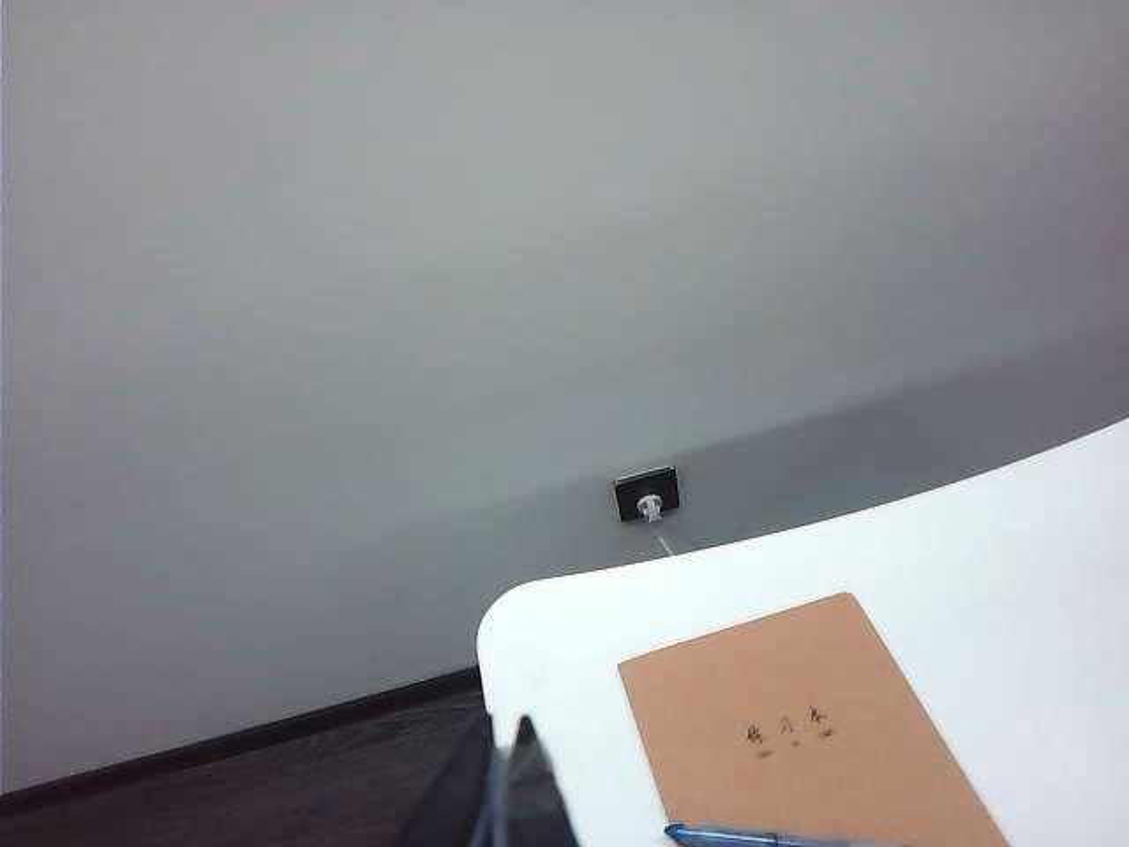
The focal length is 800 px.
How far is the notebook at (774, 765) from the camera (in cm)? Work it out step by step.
Actual span: about 18.0 cm
Opposite edges: (662, 800), (928, 718)
Apparent span = sqrt((928 - 662)^2 + (800 - 718)^2) = 278 px
Depth = focal length * actual span / apparent span = 800 * 18.0 / 278 = 51.8 cm
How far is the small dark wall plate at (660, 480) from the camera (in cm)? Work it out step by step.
Actual span: about 8.6 cm
Opposite edges: (616, 501), (676, 487)
Apparent span = sqrt((676 - 616)^2 + (501 - 487)^2) = 62 px
Depth = focal length * actual span / apparent span = 800 * 8.6 / 62 = 111.0 cm
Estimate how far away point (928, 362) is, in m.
1.054
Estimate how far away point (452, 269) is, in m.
0.825
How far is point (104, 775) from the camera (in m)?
1.315
